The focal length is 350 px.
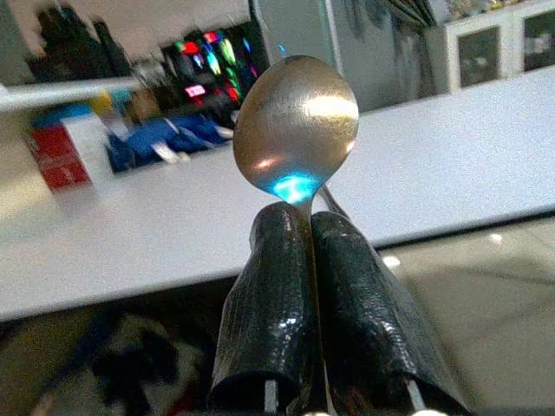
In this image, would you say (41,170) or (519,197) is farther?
(41,170)

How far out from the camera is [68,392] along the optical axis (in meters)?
0.83

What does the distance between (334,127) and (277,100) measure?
2.1cm

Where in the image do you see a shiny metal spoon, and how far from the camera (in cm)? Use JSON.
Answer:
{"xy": [297, 128], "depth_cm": 11.2}

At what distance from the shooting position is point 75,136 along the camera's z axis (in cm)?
105.5

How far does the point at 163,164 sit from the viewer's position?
3.298 ft

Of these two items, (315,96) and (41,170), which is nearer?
(315,96)

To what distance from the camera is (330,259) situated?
7.3 centimetres

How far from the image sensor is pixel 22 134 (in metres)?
1.00

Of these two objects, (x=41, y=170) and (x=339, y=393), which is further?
(x=41, y=170)

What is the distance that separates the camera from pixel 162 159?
3.752 feet

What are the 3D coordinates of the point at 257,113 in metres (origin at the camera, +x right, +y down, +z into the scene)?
(-0.007, -0.029, 0.113)

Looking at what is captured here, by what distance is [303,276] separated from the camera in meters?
0.07

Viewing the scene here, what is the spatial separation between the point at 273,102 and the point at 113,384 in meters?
0.93

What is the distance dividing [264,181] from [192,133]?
3.743 feet

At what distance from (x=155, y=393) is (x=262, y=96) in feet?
2.85

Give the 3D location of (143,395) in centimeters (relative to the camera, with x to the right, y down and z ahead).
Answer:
(-30.6, 43.6, 79.6)

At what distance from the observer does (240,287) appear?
0.215 ft
